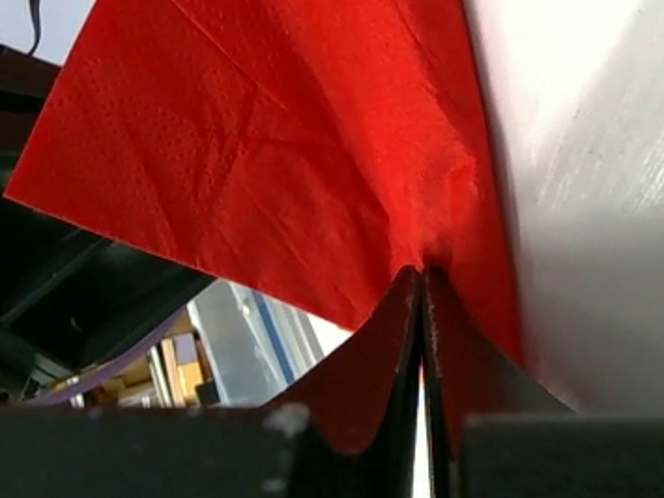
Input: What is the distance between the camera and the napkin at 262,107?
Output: Around 15.1 cm.
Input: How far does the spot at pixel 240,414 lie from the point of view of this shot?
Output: Around 3.5 cm.
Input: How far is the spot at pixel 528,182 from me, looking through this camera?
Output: Around 11.7 cm.
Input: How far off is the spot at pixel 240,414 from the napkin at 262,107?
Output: Around 12.2 cm.
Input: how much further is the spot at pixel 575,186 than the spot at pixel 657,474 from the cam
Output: Around 7.4 cm.
